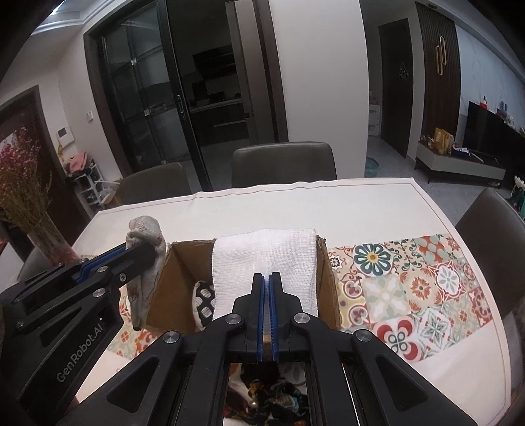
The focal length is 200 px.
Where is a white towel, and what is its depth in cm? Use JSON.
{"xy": [288, 252], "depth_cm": 14.3}
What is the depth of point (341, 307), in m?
0.338
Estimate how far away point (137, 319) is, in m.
0.118
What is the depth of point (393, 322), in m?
0.289
